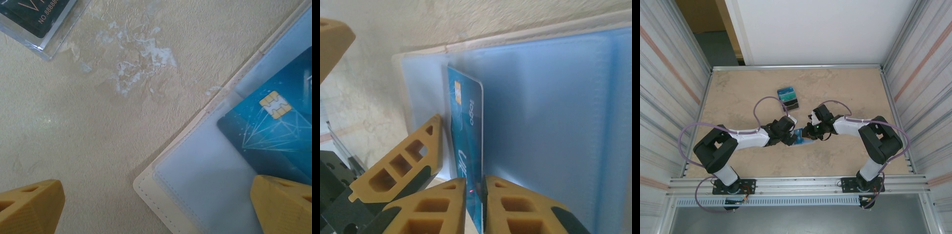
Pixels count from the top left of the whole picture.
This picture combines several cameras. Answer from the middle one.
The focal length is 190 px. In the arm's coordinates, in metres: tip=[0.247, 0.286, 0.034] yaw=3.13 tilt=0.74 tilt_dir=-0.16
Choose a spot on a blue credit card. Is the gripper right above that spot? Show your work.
Blue credit card: pixel (466, 126)
Where the gripper would land: (501, 165)
Error right in the picture ≈ -0.017 m
Error up in the picture ≈ 0.023 m
Picture right, in the arm's axes = (cos(yaw), sin(yaw)) = (cos(3.13), sin(3.13)) = (-1.000, 0.012)
Picture up, in the arm's axes = (-sin(yaw), cos(yaw)) = (-0.012, -1.000)
Move = error right * picture right + error up * picture up = -0.017 * (-1.000, 0.012) + 0.023 * (-0.012, -1.000) = (0.017, -0.023) m
Goal = tip + move = (0.247, 0.286) + (0.017, -0.023) = (0.264, 0.263) m
Distance to move = sqrt(0.017^2 + (-0.023)^2) = 0.029 m
Lined up (within 0.02 m)? 0.029 >= 0.02, so no
